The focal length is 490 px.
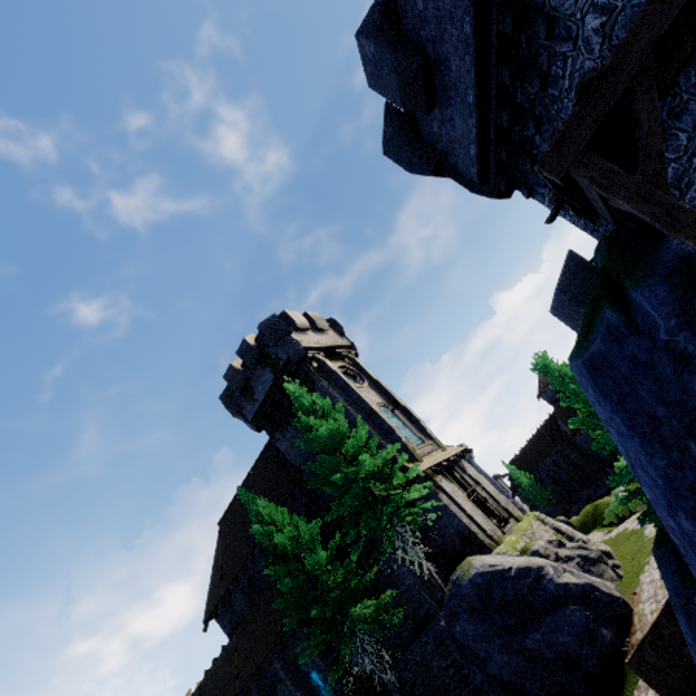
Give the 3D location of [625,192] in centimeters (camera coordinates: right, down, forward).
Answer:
(327, -182, 548)

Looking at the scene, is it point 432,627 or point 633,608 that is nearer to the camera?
point 633,608

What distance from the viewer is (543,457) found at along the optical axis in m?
63.3

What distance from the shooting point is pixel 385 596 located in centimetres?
2360

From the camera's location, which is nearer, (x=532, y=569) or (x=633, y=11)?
(x=633, y=11)

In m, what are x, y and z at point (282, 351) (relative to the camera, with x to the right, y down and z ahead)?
(-4.03, 0.30, 32.82)

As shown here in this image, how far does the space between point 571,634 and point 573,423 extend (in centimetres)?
882

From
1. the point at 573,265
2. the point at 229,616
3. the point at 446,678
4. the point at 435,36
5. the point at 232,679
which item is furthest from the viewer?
the point at 229,616

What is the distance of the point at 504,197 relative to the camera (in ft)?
40.3

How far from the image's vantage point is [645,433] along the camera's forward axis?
6.95 metres

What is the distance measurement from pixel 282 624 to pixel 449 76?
3001 cm

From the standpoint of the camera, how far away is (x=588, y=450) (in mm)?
57510

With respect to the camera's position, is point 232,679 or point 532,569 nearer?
point 532,569

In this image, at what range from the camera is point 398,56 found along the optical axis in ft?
33.6

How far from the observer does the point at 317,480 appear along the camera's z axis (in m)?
24.3

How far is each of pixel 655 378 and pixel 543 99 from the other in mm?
5772

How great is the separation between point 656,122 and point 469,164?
270 inches

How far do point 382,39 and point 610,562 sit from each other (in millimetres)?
26417

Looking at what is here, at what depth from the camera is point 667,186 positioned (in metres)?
5.25

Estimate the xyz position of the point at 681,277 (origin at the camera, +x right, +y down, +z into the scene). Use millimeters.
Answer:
(4712, -990, 6471)

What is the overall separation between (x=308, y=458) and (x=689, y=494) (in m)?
27.5

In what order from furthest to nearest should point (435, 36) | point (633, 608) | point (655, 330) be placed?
point (633, 608)
point (435, 36)
point (655, 330)

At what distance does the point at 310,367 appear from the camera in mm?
32667
